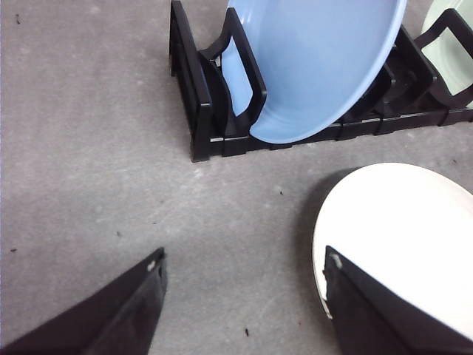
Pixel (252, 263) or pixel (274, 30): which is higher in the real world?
Pixel (274, 30) is higher.
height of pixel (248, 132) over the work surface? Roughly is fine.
Its height is 27 mm.
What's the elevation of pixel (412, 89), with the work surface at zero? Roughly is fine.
It's 52 mm up.
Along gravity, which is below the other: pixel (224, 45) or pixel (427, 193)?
It's pixel (427, 193).
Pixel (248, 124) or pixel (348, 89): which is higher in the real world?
Pixel (348, 89) is higher.
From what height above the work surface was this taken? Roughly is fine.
It's 275 mm up.
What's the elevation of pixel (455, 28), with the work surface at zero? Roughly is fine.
It's 75 mm up.
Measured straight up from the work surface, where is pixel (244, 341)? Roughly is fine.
Its height is 0 mm.
